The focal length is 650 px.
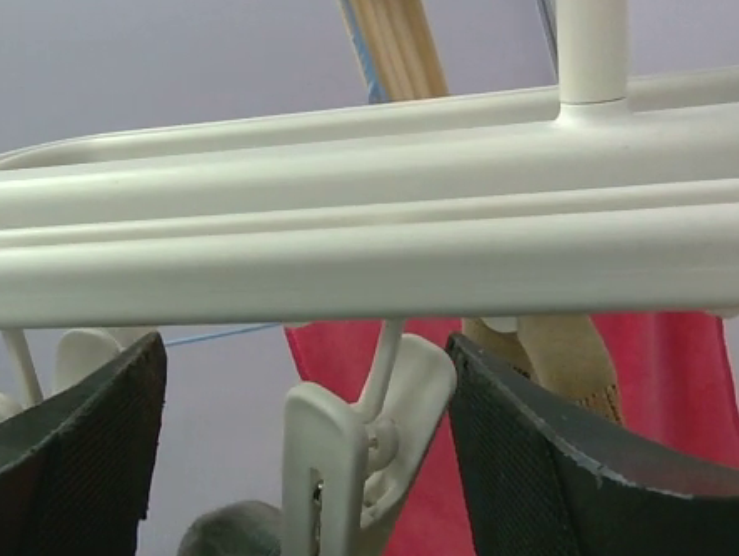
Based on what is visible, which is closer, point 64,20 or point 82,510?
point 82,510

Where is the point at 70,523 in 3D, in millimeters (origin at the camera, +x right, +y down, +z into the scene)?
(-41, 34, 87)

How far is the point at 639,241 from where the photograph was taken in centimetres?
7.9

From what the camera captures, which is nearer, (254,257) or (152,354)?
(254,257)

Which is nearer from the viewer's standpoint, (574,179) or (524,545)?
(524,545)

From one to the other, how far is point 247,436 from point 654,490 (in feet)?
2.436

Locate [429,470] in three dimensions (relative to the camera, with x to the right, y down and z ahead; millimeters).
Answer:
(40, 131, 457)

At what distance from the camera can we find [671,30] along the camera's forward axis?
0.587 meters

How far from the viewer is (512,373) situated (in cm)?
11.9

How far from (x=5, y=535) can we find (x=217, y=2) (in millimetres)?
677

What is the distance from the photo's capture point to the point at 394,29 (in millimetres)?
387

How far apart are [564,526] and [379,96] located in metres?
0.340

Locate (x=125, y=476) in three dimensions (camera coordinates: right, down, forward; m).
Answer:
(-0.043, 0.035, 0.112)

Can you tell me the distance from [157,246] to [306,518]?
5.3 cm

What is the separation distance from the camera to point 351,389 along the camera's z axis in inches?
17.24

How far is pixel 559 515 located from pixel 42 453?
0.065 metres

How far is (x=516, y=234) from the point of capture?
0.268 feet

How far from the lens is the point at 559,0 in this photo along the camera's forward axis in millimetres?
128

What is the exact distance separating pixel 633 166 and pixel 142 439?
0.346ft

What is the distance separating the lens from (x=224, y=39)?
0.666 m

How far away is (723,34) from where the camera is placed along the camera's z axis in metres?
0.531

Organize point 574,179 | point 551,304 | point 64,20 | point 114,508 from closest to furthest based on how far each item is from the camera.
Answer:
1. point 551,304
2. point 114,508
3. point 574,179
4. point 64,20

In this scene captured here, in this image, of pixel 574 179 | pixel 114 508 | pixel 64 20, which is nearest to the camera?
pixel 114 508
